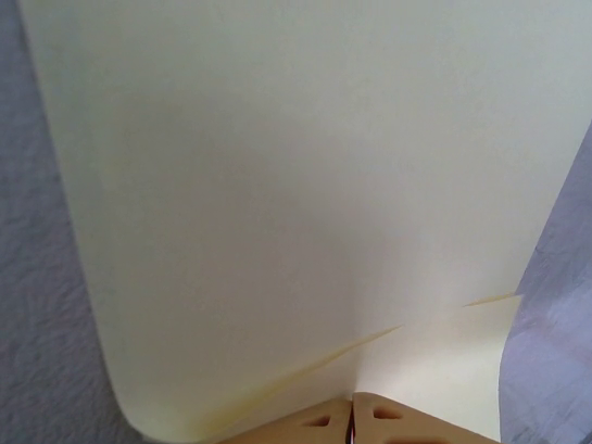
Viewed through the wrist-mounted camera, the paper sheet located at column 305, row 178 is displaced vertically from the gripper's boresight by 5.5 cm up.
To be in line with the paper sheet located at column 305, row 178, the fingertips should slide 0.6 cm to the left.
